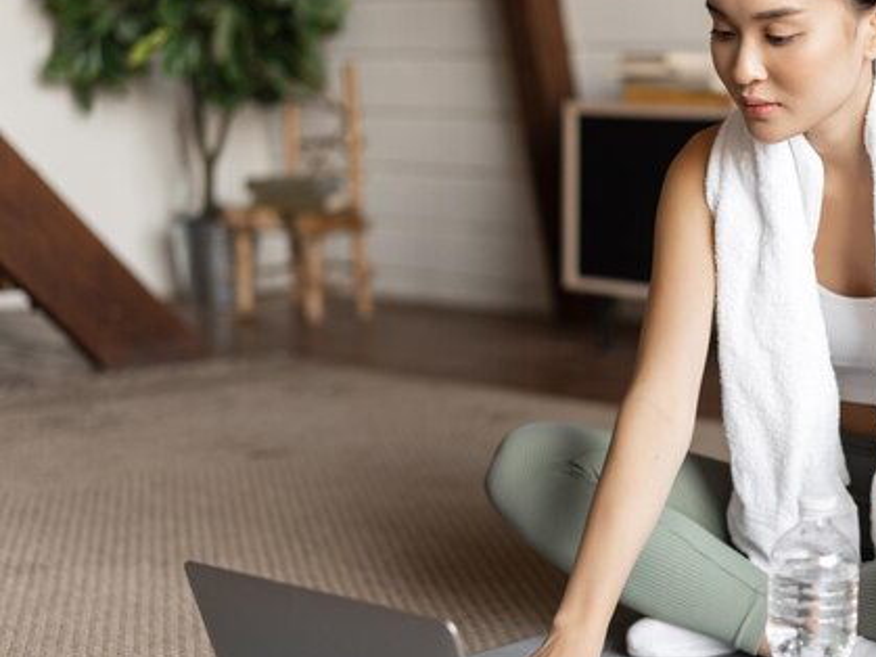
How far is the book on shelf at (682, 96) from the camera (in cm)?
393.2
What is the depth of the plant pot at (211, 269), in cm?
501.2
